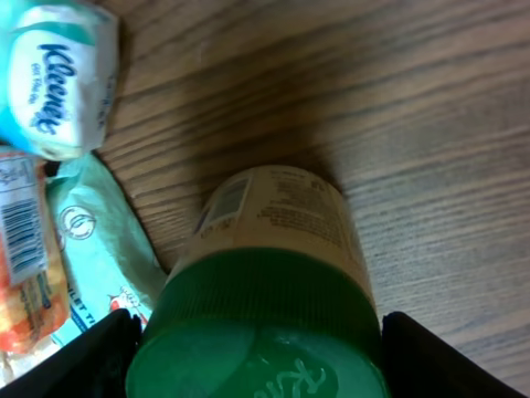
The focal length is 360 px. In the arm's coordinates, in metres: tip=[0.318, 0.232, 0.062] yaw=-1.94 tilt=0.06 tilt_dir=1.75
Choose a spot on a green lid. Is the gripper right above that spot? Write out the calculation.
Green lid: at (262, 321)
Where the gripper would land: (278, 205)
Gap right in the image ≈ 0.000 m
Gap up in the image ≈ 0.022 m, ignoring height (the point only appears below the landing spot because of the viewpoint)
Image right, in the arm's axes = (cos(yaw), sin(yaw)) = (cos(-1.94), sin(-1.94)) = (-0.361, -0.933)
Image up, in the arm's axes = (-sin(yaw), cos(yaw)) = (0.933, -0.361)
Move = gap right × image right + gap up × image up = 0.000 × (-0.361, -0.933) + 0.022 × (0.933, -0.361) = (0.021, -0.008) m
New position = tip + move = (0.318, 0.232) + (0.021, -0.008) = (0.339, 0.224) m
Length of the move = √(0.021² + (-0.008)²) = 0.022 m
Lined up (within 0.02 m)? 0.022 ≥ 0.02, so no
